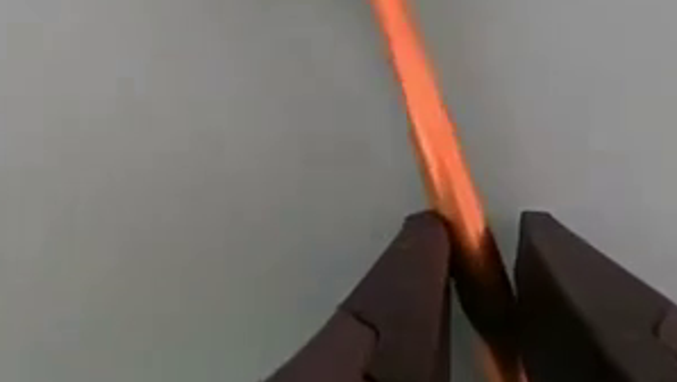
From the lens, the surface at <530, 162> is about 11.3 centimeters away.
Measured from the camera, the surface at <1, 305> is 11.4 centimeters away.
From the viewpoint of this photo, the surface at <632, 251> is 11.1 centimeters away.
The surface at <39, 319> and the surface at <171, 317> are 1.9 centimeters apart.
